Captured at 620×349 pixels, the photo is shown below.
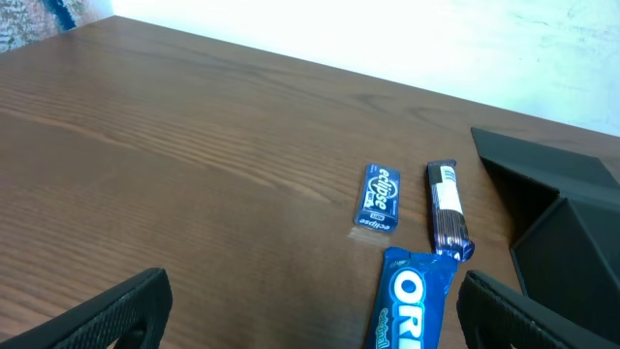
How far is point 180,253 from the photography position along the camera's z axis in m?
0.26

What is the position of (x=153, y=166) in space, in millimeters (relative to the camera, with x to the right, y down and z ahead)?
(-166, -10, 327)

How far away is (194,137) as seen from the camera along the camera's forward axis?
373mm

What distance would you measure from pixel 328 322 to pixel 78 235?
0.702 feet

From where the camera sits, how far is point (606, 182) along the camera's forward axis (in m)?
0.43

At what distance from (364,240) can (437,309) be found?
0.09 metres

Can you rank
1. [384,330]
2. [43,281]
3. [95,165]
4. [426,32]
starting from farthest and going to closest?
[426,32], [95,165], [43,281], [384,330]

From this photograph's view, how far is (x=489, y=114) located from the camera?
1.786 ft

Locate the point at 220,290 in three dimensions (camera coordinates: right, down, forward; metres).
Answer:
(-0.071, 0.088, 0.240)

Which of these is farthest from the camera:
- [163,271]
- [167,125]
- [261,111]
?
[261,111]

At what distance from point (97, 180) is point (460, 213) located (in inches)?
13.91

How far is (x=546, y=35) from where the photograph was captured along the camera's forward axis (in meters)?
0.53

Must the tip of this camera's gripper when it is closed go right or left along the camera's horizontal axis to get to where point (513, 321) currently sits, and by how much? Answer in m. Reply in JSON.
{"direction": "right", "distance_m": 0.046}

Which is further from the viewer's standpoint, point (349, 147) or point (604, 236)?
point (349, 147)

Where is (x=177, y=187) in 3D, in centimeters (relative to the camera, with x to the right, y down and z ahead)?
(-13.4, 1.2, 31.0)

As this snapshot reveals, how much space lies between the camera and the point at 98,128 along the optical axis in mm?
358

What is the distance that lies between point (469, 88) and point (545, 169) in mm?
230

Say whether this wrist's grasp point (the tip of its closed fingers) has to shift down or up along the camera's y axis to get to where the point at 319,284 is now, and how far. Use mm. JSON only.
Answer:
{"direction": "down", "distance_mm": 55}

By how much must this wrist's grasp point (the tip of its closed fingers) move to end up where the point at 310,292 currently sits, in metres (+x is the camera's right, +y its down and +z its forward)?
(-0.001, 0.059, 0.154)

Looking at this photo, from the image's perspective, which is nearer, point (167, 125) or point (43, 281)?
point (43, 281)

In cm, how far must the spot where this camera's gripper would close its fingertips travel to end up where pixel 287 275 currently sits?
17.0

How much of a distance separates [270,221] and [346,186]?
0.10m

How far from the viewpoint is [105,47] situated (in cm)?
51.2

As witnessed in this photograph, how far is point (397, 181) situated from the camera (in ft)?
1.10

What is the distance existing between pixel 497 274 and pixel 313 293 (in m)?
0.18

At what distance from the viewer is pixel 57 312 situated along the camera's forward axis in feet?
0.69

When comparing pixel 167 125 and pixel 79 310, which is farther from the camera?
pixel 167 125
